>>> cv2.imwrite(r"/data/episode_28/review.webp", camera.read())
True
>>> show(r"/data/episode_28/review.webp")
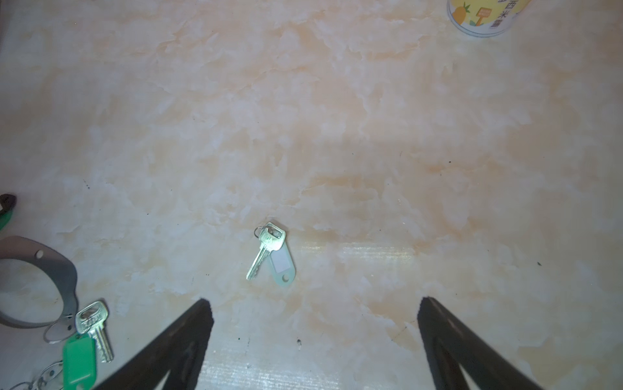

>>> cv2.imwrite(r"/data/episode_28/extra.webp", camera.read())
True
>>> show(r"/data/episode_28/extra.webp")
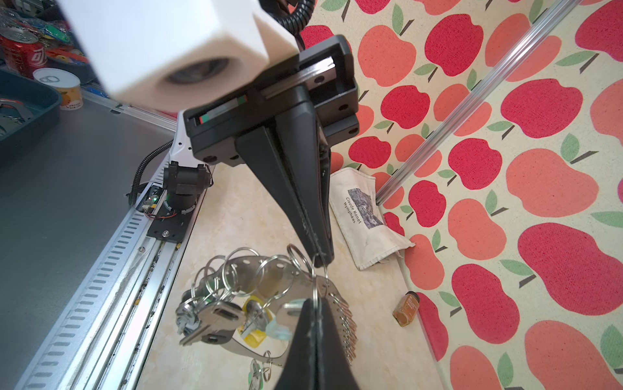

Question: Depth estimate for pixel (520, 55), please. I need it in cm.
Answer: 67.2 cm

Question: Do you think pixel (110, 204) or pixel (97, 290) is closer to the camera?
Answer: pixel (97, 290)

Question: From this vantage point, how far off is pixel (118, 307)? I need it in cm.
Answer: 37.9 cm

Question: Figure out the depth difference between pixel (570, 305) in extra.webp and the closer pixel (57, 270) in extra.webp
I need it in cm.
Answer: 9.7 cm

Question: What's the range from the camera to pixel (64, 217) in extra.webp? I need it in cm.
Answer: 42.3 cm

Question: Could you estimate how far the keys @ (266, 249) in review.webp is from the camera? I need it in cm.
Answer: 21.2 cm

